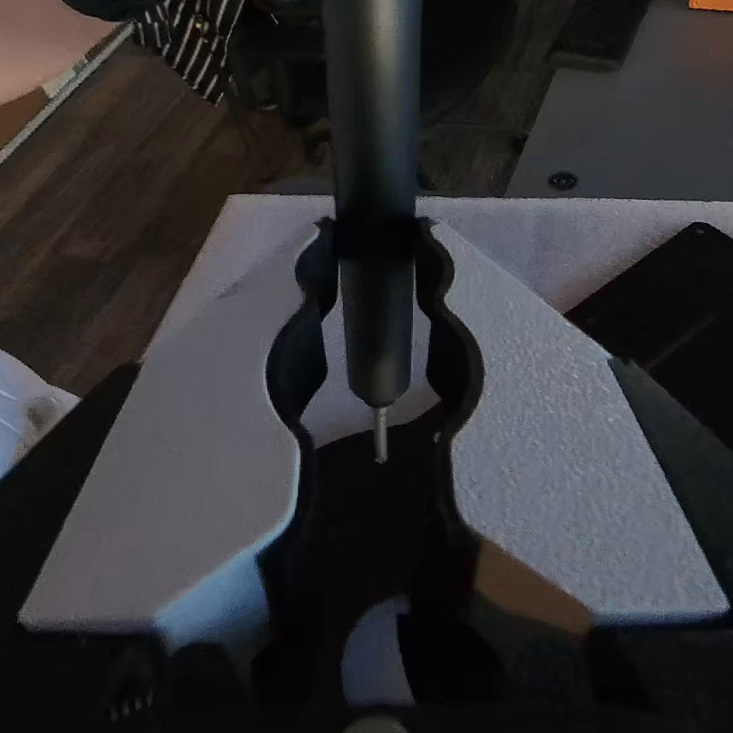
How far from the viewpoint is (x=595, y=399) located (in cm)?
8.8

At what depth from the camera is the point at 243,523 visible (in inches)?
2.97

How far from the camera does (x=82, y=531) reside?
75mm

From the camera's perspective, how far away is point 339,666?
22.3cm

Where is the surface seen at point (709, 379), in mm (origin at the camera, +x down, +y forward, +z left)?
(3, 248, -125)

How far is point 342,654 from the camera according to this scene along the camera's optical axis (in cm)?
22.5

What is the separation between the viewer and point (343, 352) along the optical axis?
300 mm

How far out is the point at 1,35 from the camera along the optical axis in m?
0.300

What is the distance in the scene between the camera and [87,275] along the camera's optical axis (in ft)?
6.558

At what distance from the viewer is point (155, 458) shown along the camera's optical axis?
0.083 meters
